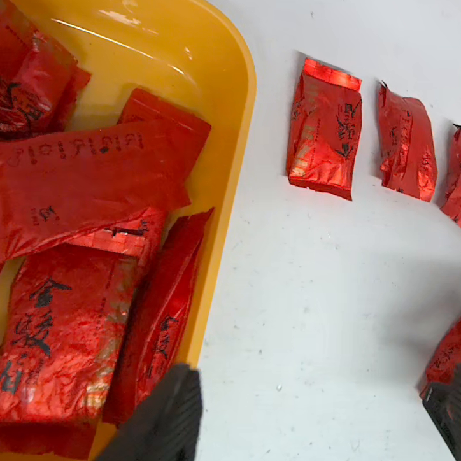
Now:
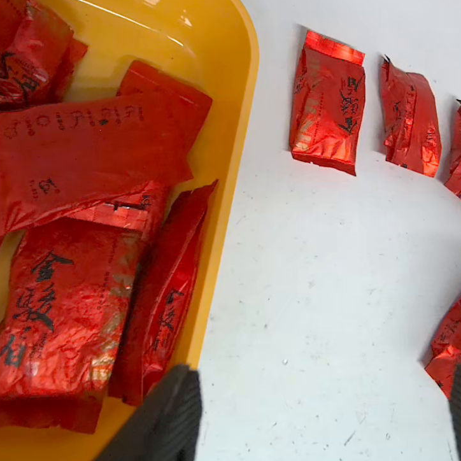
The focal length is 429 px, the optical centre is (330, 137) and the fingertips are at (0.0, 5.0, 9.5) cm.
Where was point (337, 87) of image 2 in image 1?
[334, 113]
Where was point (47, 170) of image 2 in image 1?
[48, 197]
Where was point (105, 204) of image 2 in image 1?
[104, 230]
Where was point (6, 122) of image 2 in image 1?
[10, 151]
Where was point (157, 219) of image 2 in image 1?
[154, 245]
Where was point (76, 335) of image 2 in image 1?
[72, 361]
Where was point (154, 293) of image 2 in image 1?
[150, 319]
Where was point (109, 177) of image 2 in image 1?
[108, 204]
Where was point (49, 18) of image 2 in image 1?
[54, 48]
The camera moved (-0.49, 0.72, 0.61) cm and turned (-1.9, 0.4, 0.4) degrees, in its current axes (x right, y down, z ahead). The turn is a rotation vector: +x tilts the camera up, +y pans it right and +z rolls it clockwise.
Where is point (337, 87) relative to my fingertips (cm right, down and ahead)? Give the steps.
Same point in image 1: (334, 113)
Lens distortion: small, but non-square pixels can throw off triangulation
Estimated depth ≈ 34.1 cm
Right of the camera ≈ 0.5 cm
Down from the camera ≈ -3.7 cm
Offset = (right, down, depth) - fingertips = (0.5, -3.7, 34.1) - (0.0, 5.0, 9.5) = (0.5, -8.7, 24.6) cm
Between the fingers? no
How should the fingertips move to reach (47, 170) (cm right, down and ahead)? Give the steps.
Same point in image 1: (48, 197)
Lens distortion: small, but non-square pixels can throw off triangulation
Estimated depth ≈ 20.4 cm
Right of the camera = (x - centre x) × depth / focal length = (47 - 330) × 20.4 / 429 = -13.5 cm
Down from the camera = (y - centre y) × depth / focal length = (170 - 137) × 20.4 / 429 = 1.6 cm
Offset = (right, down, depth) - fingertips = (-13.5, 1.6, 20.4) - (0.0, 5.0, 9.5) = (-13.5, -3.4, 10.9) cm
Between the fingers? no
